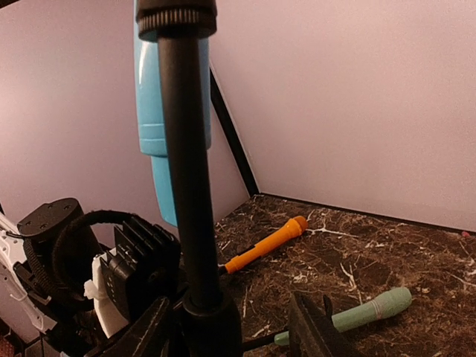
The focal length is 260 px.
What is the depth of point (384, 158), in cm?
50.5
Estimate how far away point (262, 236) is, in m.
0.689
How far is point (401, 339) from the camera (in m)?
0.281
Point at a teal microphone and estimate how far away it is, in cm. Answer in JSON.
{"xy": [394, 301], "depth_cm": 31.3}
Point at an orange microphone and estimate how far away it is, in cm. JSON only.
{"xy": [296, 224], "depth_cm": 60.5}
